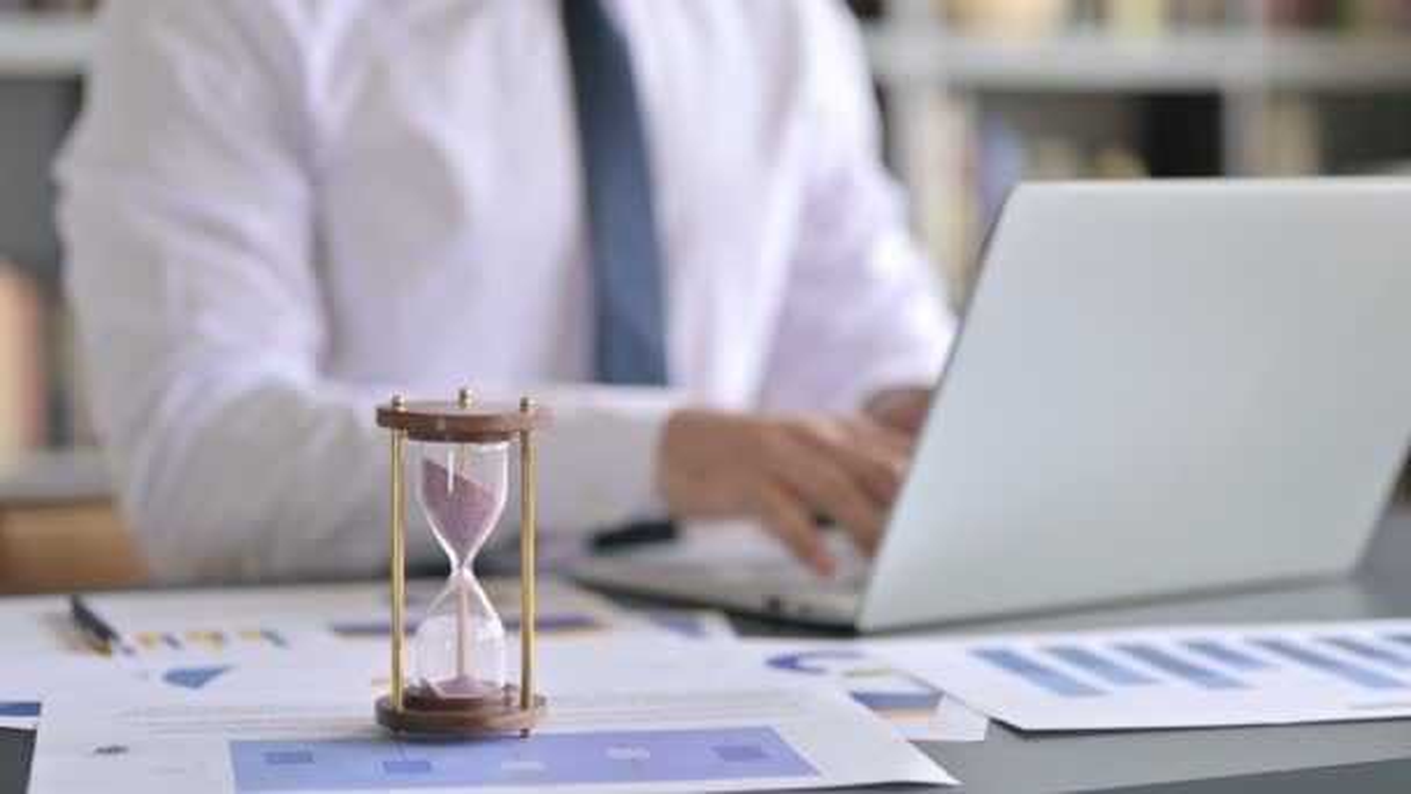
**Report the longest visible dimension of the wooden post of hourglass at (525,562).**
It measures roughly 14 cm.

**Next: overall length of the hourglass glass bulb at (462,600).**
around 10 cm

**From this vantage point, how far off is the wooden hourglass frame at (460,430)?**
128 cm.

**Camera distance of the hourglass glass bulb at (462,600)?**
Somewhere near 130 cm.

**How far is the wooden post of hourglass at (525,562) from where the picture was taken?**
Looks like 131 cm.

